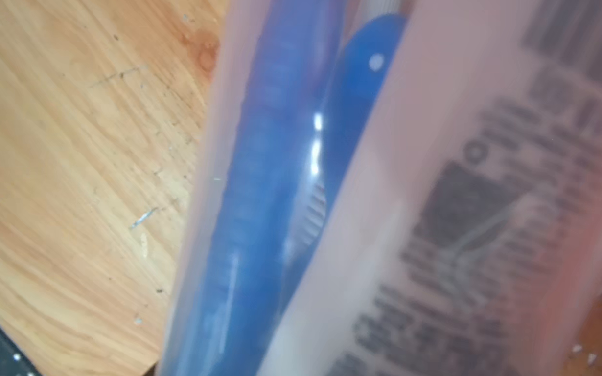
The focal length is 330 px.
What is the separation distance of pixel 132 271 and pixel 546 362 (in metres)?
0.147

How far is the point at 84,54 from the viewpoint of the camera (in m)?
0.115

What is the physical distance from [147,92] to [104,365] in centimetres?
9.1

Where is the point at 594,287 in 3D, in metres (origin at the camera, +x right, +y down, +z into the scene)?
(0.101, 0.032, 0.104)

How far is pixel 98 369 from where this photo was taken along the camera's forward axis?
0.419 feet

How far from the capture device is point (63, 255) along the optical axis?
124 mm

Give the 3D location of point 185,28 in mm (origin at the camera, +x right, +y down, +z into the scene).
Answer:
(-37, -49, 109)

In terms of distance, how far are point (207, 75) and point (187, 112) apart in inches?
0.52

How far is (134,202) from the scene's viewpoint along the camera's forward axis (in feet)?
0.390

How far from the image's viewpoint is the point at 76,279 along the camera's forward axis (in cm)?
12.5

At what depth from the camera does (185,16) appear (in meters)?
0.109

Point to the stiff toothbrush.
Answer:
[270, 139]

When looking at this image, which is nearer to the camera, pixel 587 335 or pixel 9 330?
pixel 587 335

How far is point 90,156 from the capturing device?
11.9 cm

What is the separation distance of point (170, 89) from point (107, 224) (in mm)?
48

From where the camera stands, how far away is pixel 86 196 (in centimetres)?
12.1

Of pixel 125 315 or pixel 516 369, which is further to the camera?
pixel 125 315
